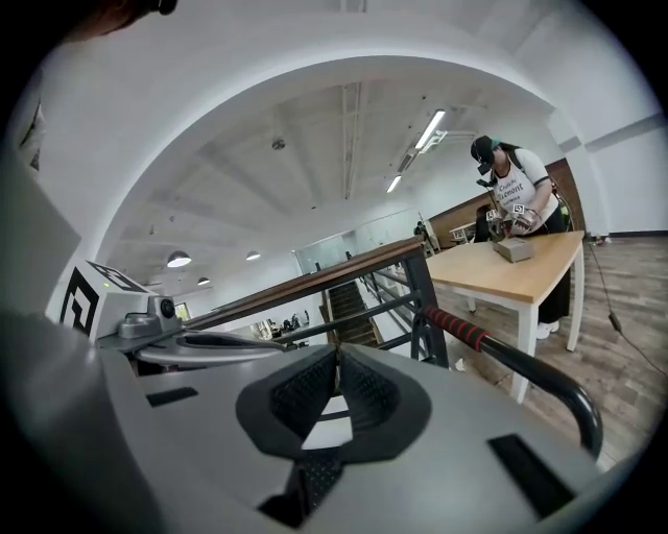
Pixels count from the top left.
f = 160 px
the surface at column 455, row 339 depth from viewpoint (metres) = 1.18
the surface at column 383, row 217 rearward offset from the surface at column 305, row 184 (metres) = 1.56
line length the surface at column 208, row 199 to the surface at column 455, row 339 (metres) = 5.48
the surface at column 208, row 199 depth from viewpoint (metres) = 3.27
